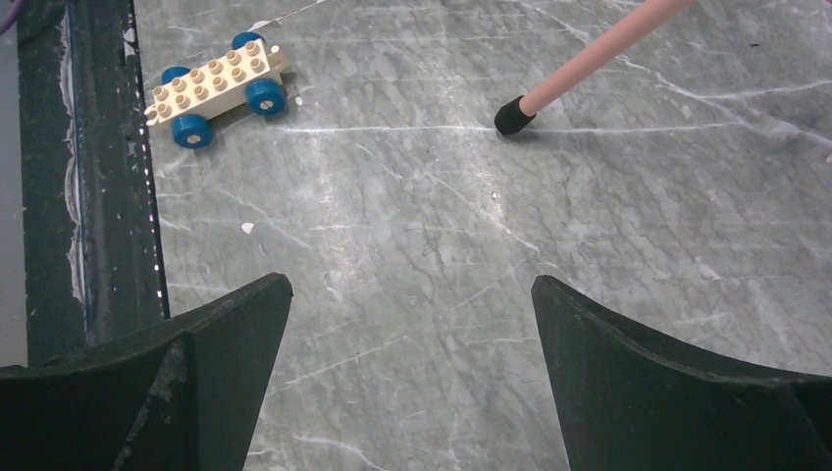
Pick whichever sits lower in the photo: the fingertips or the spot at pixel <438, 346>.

the spot at pixel <438, 346>

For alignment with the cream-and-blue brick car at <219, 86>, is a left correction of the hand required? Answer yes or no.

yes

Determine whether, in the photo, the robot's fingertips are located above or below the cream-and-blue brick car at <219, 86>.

below

